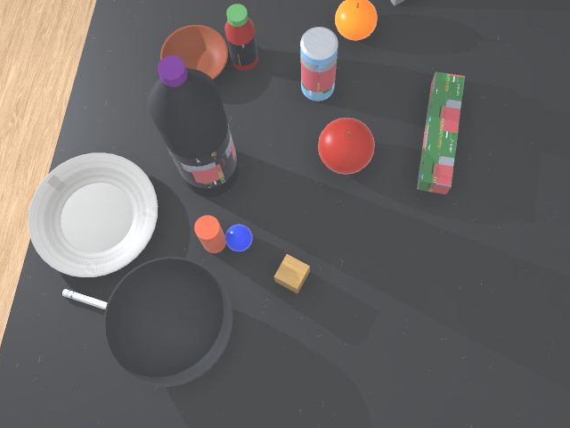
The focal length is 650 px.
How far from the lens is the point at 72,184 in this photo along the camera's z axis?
100.3 centimetres

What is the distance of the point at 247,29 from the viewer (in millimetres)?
967

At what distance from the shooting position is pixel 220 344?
0.898 m

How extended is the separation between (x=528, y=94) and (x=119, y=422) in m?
0.786

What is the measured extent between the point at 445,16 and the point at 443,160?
0.898ft

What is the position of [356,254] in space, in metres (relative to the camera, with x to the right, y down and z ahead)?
(0.106, 0.060, 0.965)

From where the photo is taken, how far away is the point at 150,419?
905 mm

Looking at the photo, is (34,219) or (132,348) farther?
(34,219)

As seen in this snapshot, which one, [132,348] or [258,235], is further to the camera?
[258,235]

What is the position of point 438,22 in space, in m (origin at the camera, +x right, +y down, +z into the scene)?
(0.253, -0.315, 1.076)

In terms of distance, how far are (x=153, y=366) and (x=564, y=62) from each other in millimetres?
788

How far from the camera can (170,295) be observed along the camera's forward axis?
949 mm

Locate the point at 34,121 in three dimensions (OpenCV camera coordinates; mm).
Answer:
(-741, -272, 1936)

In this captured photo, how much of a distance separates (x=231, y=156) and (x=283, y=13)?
1.027 ft

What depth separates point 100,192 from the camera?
3.289ft

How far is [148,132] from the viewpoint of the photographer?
1.034 m

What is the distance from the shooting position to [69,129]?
40.92 inches

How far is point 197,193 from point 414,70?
399 millimetres

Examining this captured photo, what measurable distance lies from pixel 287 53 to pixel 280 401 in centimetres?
54.5

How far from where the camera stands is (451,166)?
3.150 feet

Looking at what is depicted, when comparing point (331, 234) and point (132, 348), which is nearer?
point (132, 348)
